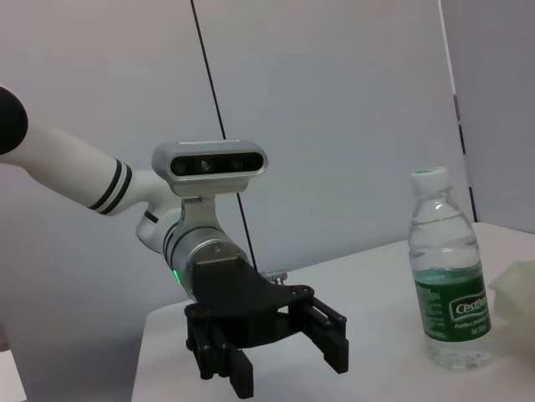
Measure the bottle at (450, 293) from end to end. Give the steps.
Actual size: about 18.3 cm
Endpoints: (430, 169), (463, 370)
Apparent size = sqrt((463 - 430)^2 + (370 - 169)^2) = 204 px
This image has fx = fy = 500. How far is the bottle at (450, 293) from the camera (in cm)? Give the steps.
Distance = focal length * actual size / apparent size = 500 * 18.3 / 204 = 44.9 cm
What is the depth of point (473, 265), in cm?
44.7
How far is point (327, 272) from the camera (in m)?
0.831
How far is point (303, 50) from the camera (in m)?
0.864
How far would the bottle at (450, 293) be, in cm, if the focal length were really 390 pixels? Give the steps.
Distance = focal length * actual size / apparent size = 390 * 18.3 / 204 = 35.0 cm
